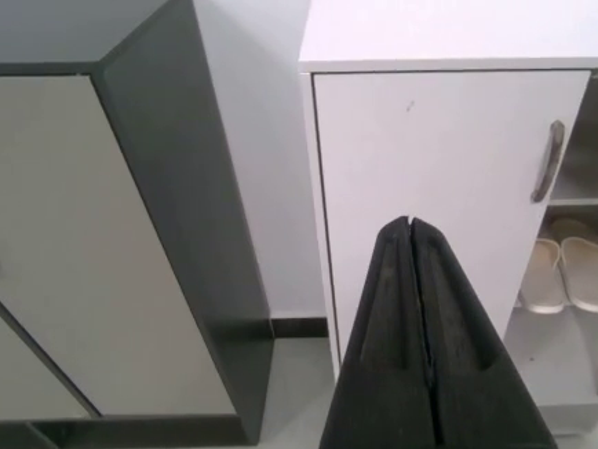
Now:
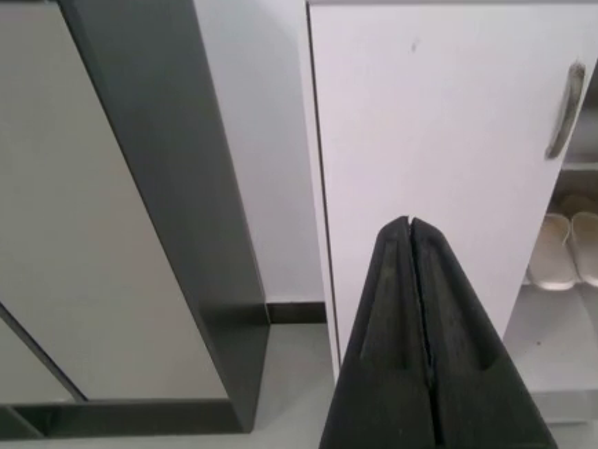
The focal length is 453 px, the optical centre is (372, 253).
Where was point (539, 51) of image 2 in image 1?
[523, 110]
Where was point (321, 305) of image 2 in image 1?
[323, 320]
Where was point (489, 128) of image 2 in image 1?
[479, 175]
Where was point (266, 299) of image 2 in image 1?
[271, 315]
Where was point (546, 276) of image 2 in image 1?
[537, 299]
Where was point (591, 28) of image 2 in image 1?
[568, 94]
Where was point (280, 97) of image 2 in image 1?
[285, 130]
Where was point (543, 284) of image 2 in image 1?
[534, 307]
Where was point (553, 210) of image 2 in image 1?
[543, 235]
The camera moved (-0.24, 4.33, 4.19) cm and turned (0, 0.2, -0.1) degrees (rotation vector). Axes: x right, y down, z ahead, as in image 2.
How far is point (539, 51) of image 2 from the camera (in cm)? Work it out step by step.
In image 1: (523, 110)
Lens distortion: small
Corrected for the turn = (523, 110) rotated by (0, -0.2, 0.1) degrees = (521, 110)
Parallax in y = 110 − 51 = 59 px
Pixels from centre = 110 − 253 = -143 px
Depth = (focal length × move down − pixels from centre × move ahead) ÷ parallax = (453 × 4.33 − (-143) × 4.19) ÷ 59 = (1961.49 − (-599.17)) ÷ 59 = 2560.66 ÷ 59 = 43.4 cm
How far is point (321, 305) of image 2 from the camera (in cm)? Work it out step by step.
In image 1: (323, 320)
Lens distortion: small
Corrected for the turn = (323, 320) rotated by (0, -0.2, 0.1) degrees = (321, 320)
Parallax in y = 320 − 305 = 15 px
Pixels from centre = 320 − 253 = 67 px
Depth = (focal length × move down − pixels from centre × move ahead) ÷ parallax = (453 × 4.33 − 67 × 4.19) ÷ 15 = (1961.49 − 280.73) ÷ 15 = 1680.76 ÷ 15 = 112.1 cm
